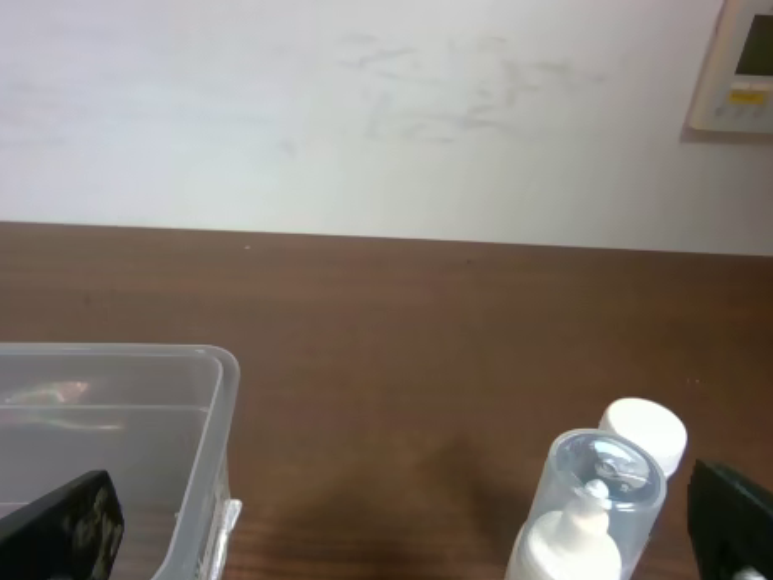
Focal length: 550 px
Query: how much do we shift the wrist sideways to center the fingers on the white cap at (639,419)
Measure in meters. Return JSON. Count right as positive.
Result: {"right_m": 0.098}
